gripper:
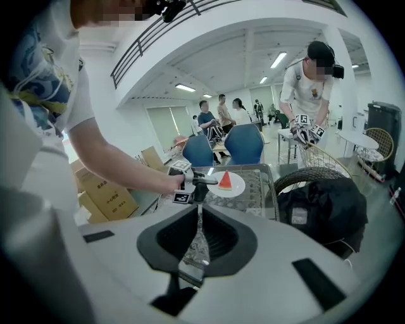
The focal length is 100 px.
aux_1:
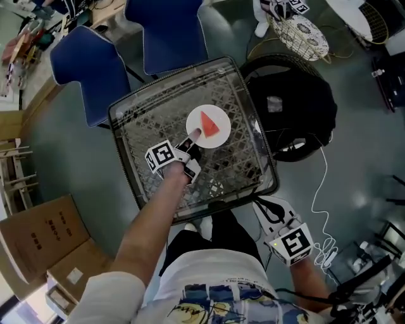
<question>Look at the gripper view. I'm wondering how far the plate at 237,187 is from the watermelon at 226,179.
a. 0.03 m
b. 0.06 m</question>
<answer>b</answer>
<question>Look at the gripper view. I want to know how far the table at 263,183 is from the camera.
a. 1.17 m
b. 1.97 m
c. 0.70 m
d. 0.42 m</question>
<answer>d</answer>
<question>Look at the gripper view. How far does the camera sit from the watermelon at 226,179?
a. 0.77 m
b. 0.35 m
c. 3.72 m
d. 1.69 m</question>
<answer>b</answer>
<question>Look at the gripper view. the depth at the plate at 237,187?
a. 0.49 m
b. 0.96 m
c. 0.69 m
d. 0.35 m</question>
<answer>d</answer>
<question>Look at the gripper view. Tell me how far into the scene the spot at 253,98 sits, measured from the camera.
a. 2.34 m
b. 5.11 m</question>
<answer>b</answer>
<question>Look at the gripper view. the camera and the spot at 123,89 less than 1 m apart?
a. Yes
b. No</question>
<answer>b</answer>
